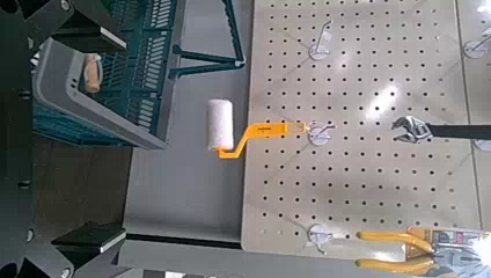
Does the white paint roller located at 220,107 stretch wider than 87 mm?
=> no
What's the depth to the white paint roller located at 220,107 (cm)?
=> ~38.6 cm
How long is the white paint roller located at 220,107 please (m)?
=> ~0.075 m
